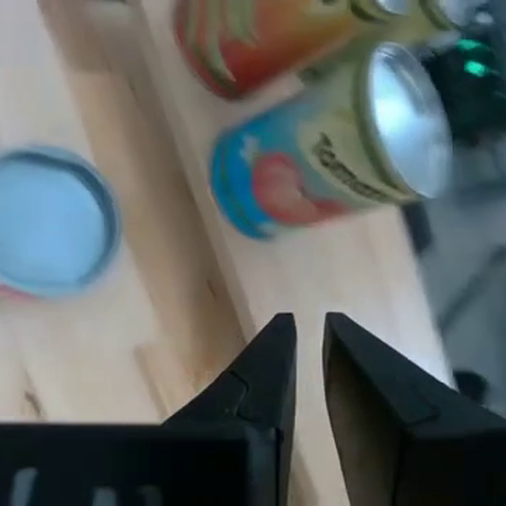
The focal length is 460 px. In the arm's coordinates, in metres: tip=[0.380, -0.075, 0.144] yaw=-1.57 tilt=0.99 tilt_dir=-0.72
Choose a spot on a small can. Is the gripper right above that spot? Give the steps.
Small can: at (248, 40)
Spot straight below the gripper: (61, 367)
Offset right in the picture ≈ 0.029 m
Offset up in the picture ≈ 0.148 m
Picture right, in the arm's axes = (cos(yaw), sin(yaw)) = (cos(-1.57), sin(-1.57)) = (0.001, -1.000)
Picture up, in the arm's axes = (-sin(yaw), cos(yaw)) = (1.000, 0.001)
Move = offset right × picture right + offset up × picture up = 0.029 × (0.001, -1.000) + 0.148 × (1.000, 0.001) = (0.148, -0.029) m
Target = tip + move = (0.380, -0.075) + (0.148, -0.029) = (0.528, -0.104) m
Distance to move = √(0.148² + (-0.029)²) = 0.151 m
Lined up (within 0.02 m)? 0.151 ≥ 0.02, so no
